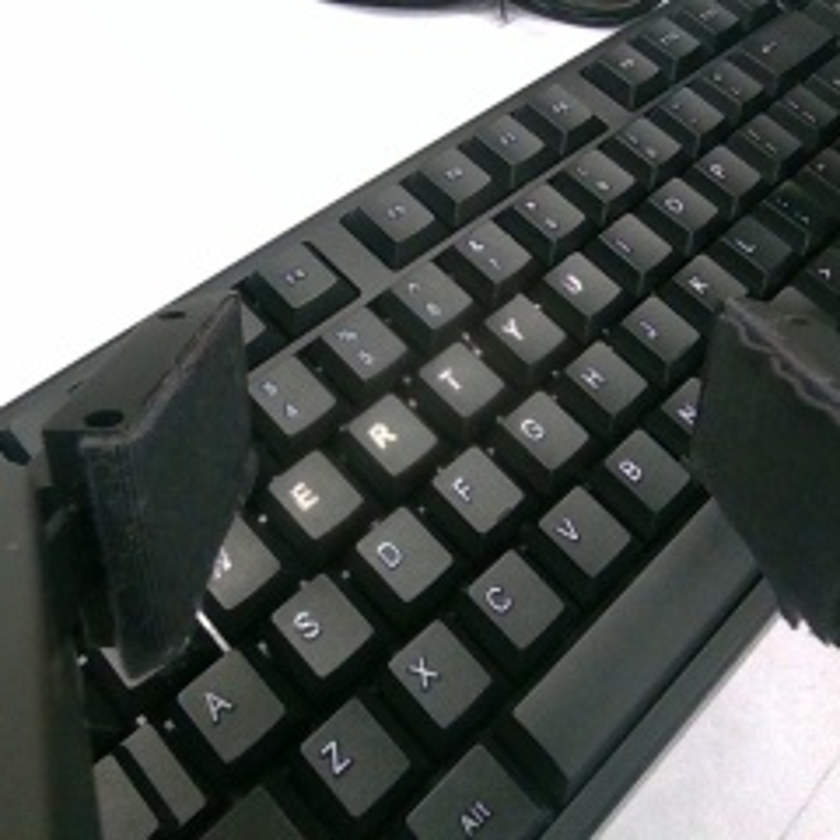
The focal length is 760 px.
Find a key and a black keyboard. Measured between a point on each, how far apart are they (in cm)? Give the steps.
Key: at (568, 722), depth ≈ 12.7 cm
Black keyboard: at (481, 617), depth ≈ 13.3 cm
Gap in the image plane ≈ 2.1 cm
Depth gap = 13.3 − 12.7 = 0.6 cm
Straight-line distance = √(gap in the image plane² + depth gap²) = √(2.1² + 0.6²) = 2.2 cm
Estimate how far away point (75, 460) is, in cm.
7.5
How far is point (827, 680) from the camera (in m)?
0.152
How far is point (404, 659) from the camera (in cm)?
12.8
